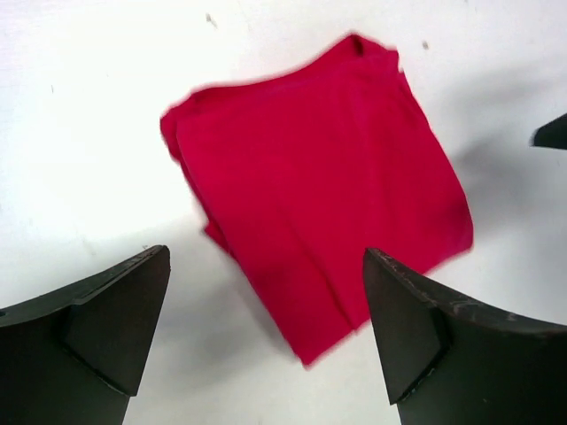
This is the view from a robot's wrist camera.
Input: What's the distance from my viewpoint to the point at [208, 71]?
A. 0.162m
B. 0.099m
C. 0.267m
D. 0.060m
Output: C.
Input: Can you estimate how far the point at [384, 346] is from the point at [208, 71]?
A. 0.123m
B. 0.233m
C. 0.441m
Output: B.
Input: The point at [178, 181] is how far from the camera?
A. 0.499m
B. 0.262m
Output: B.
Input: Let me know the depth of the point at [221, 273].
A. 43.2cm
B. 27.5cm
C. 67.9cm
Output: B.
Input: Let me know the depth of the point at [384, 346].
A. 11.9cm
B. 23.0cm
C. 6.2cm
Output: A.
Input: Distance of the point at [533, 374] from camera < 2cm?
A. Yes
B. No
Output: B.
